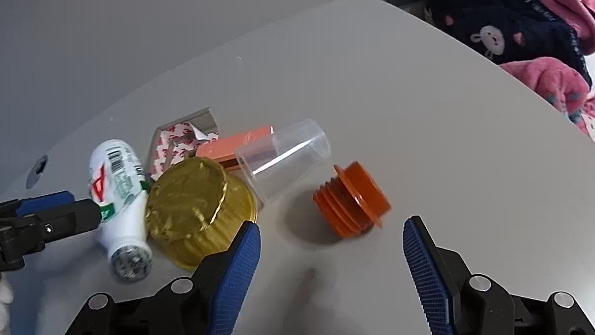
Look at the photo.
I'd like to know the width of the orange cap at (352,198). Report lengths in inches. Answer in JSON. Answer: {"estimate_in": 1.3}
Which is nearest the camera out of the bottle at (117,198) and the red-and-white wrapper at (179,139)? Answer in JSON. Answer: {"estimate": "bottle"}
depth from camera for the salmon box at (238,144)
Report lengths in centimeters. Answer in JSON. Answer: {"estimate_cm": 22.4}
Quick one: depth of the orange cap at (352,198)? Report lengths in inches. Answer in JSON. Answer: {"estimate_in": 6.3}
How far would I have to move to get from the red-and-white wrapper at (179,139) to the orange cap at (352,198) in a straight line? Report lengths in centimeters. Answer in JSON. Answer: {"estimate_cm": 16.0}
